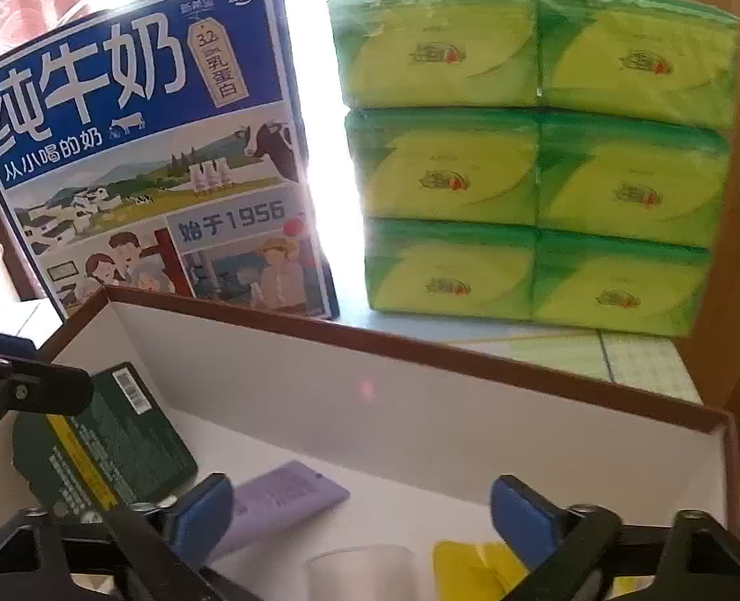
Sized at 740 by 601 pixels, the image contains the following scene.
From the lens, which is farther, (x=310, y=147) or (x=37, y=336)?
(x=37, y=336)

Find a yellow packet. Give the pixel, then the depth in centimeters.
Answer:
[469, 573], 21.0 centimeters

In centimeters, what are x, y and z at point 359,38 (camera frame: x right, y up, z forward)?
(-0.6, 17.1, 29.0)

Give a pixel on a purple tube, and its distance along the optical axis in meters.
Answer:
[282,504], 0.247 meters

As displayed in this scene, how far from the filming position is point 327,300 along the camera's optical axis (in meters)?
0.398

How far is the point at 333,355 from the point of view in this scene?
0.230 meters

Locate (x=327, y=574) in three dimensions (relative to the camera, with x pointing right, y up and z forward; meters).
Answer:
(-0.023, -0.148, 0.239)

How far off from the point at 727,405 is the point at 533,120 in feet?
1.960

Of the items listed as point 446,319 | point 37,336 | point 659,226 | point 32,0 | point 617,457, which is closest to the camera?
point 617,457

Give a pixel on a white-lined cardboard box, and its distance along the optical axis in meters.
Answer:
(429, 396), 0.220 meters

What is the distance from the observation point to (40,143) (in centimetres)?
26.6

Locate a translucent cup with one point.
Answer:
(364, 578)

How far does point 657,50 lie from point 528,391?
22.8cm

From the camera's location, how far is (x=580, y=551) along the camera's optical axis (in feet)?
0.232

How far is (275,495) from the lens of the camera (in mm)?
251

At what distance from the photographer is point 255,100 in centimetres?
29.1

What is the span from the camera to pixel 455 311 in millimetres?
388

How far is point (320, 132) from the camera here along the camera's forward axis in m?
0.330

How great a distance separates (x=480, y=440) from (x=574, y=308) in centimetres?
17.6

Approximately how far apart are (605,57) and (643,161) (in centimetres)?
7.2

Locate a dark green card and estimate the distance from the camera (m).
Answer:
(110, 441), 0.261 m

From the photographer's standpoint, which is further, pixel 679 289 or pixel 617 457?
pixel 679 289
